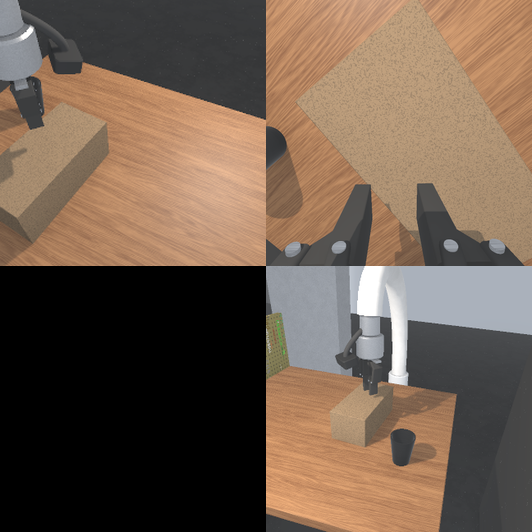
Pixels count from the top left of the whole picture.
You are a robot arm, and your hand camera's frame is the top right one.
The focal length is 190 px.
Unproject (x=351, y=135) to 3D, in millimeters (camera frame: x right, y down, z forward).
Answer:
(-37, 2, 139)

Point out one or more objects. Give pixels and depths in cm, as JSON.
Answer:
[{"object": "box", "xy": [430, 136], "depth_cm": 14.0}]

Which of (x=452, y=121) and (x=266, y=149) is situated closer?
(x=452, y=121)

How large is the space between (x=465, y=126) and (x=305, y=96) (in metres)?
0.119

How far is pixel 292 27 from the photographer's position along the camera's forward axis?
0.680 ft

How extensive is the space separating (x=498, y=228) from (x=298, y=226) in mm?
266

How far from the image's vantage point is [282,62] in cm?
21.6

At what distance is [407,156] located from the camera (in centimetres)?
14.4

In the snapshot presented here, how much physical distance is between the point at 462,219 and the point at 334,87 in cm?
14.7

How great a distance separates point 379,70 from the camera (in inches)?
5.05

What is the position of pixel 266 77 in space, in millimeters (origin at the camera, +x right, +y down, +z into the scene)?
(-161, -67, 220)

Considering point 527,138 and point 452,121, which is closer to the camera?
point 452,121

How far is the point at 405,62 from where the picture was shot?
0.127 m

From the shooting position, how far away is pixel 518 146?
243 mm

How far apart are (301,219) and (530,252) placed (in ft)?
0.915

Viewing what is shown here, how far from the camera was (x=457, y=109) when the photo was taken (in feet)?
0.443

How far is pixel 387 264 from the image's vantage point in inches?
11.35
